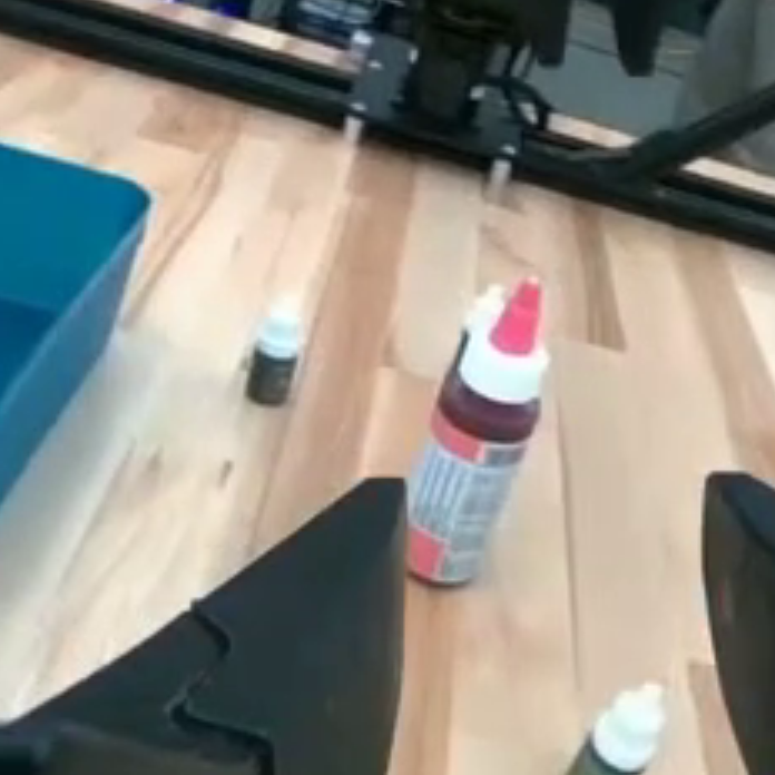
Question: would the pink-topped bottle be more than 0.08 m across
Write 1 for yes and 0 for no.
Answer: 0

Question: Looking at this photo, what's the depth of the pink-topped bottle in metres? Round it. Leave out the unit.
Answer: 0.37

